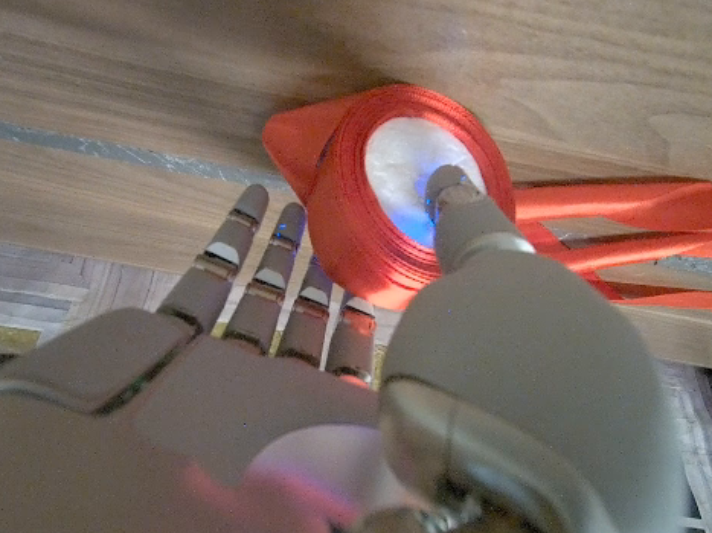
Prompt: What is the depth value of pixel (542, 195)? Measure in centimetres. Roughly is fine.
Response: 21 centimetres

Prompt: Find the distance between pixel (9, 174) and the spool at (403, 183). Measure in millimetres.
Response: 322 millimetres

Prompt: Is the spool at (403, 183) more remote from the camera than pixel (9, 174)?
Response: no

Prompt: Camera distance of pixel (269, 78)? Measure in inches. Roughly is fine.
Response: 6 inches

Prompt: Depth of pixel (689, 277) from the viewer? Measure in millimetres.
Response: 303 millimetres

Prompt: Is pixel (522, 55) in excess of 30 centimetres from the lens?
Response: no

